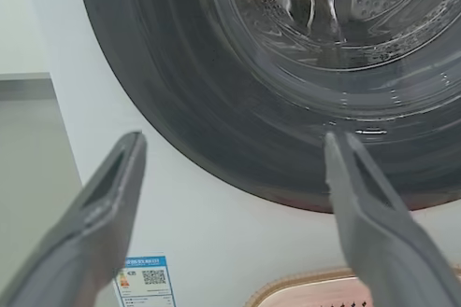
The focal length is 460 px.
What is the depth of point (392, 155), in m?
0.44
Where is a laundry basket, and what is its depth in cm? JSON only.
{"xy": [300, 299], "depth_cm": 50.5}
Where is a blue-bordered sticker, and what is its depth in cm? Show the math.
Pixel: (142, 280)
Endpoints: (116, 289), (170, 282)
Size in pixels = sqrt((170 - 116)^2 + (289 - 282)^2) = 54 px
True size: about 6.8 cm
Distance from the camera = focal length * true size / size in pixels = 460 * 6.8 / 54 = 57.9 cm
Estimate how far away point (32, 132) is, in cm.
106.5
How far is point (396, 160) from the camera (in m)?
0.44
